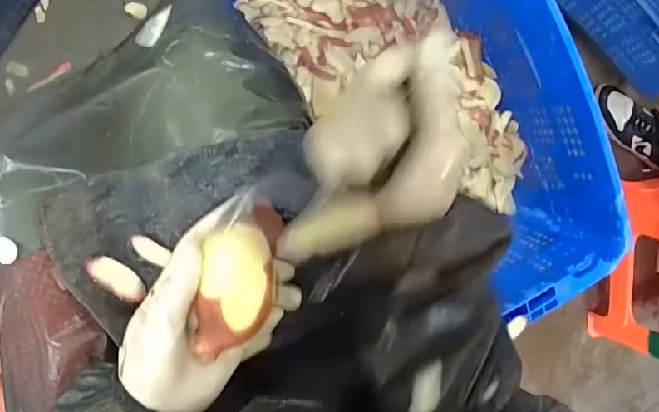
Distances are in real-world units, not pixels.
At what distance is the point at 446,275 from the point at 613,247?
0.48 metres

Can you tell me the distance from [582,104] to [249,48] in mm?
446

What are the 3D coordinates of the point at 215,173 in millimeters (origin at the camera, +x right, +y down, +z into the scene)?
(-77, -22, 339)

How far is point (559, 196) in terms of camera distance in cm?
74.1

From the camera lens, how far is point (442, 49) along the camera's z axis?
0.24 meters

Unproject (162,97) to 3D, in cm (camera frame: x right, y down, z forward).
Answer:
(-11.3, -7.8, 33.8)

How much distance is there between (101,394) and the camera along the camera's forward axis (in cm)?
28.2

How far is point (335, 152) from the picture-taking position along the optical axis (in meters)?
0.26

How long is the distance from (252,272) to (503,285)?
0.46 metres

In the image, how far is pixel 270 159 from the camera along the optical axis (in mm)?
345

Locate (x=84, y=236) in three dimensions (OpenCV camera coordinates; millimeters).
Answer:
(-191, 21, 366)

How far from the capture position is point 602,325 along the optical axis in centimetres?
92.4

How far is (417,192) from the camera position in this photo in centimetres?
27.8

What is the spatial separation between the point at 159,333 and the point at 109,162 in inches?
6.12

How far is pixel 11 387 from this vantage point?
34.4cm

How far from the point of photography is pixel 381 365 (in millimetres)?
315

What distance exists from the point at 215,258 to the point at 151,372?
81 mm

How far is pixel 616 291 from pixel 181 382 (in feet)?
2.90
